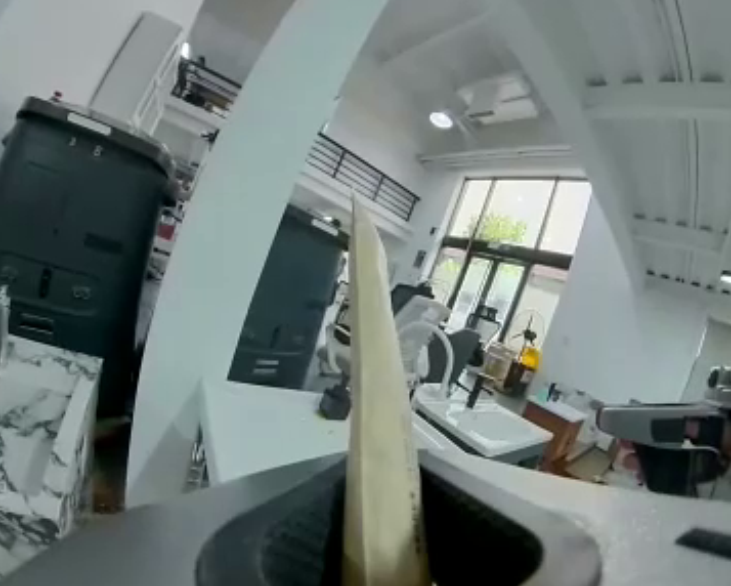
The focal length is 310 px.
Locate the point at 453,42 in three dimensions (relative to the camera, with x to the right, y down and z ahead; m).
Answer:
(1.365, -4.089, 4.112)

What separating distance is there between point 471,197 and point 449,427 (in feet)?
21.299

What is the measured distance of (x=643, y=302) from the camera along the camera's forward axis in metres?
3.730

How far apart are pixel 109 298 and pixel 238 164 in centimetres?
61.2

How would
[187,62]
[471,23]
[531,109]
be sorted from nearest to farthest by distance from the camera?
[471,23], [187,62], [531,109]

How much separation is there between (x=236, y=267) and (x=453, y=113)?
6.643 m

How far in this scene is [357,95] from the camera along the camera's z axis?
5.706 m

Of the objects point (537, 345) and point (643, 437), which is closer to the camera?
point (643, 437)

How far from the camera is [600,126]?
1.634 metres

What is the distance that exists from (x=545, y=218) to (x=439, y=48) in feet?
11.911

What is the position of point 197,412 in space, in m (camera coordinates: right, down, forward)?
(-0.436, 0.305, 0.717)

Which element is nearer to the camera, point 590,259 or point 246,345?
point 246,345

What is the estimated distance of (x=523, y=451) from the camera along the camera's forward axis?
1.135m

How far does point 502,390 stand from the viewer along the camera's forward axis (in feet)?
14.767

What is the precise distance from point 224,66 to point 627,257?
263.92 inches

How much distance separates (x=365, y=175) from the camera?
6.521 metres

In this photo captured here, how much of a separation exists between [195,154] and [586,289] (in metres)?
6.669

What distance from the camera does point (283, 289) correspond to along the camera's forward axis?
1110 millimetres

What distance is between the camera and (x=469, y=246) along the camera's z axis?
6.409 meters

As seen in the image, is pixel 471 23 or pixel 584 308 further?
pixel 584 308

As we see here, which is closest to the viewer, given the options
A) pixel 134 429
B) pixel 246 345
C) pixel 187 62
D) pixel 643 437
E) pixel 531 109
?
pixel 643 437

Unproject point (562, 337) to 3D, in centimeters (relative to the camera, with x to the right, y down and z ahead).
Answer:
(322.0, 71.2, 448.2)

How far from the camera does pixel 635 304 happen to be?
380.5 cm
